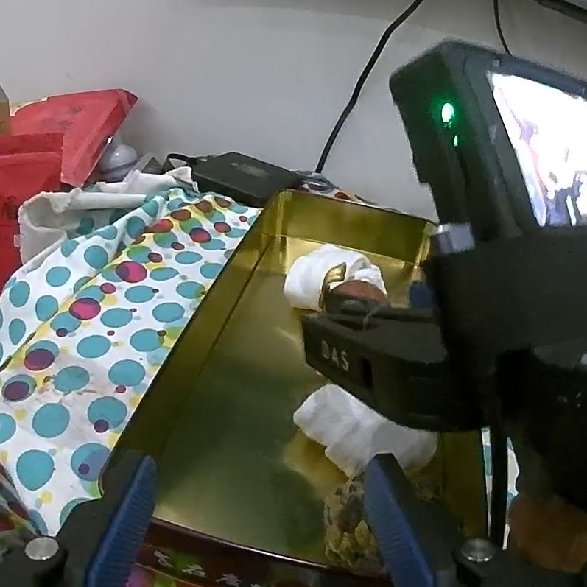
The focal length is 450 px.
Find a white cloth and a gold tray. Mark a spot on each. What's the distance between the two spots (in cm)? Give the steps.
White cloth: pixel (350, 433), depth ≈ 21.6 cm
Gold tray: pixel (244, 482), depth ≈ 22.5 cm
Gap in the image plane ≈ 5.9 cm
Depth gap = 22.5 − 21.6 = 0.9 cm
Straight-line distance = √(gap in the image plane² + depth gap²) = √(5.9² + 0.9²) = 6.0 cm
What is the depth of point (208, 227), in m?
0.442
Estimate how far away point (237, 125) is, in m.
0.561
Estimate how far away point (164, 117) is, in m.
0.587
